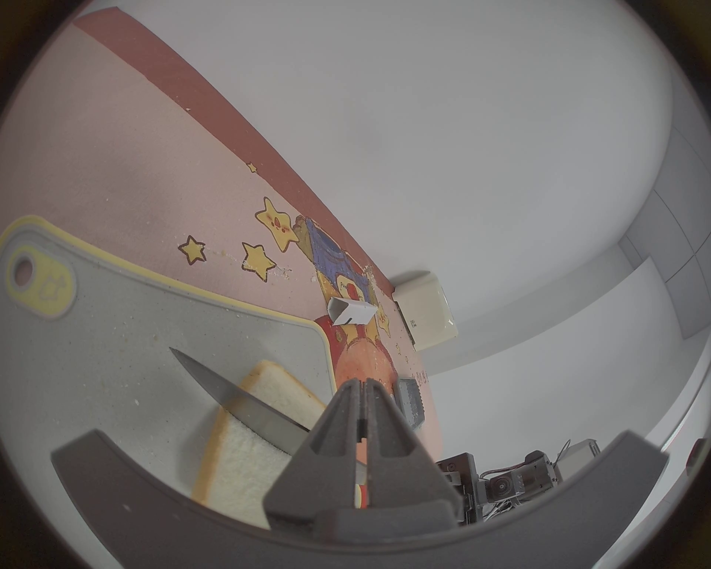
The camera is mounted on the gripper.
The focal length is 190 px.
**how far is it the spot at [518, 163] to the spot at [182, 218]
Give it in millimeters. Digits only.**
629

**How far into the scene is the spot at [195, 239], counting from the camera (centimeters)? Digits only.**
10.9

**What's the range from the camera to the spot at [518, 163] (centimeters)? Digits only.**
33.9

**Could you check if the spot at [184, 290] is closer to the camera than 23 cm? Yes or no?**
Yes.

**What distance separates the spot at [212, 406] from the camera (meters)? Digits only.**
0.079

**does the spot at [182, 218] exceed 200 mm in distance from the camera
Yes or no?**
No.

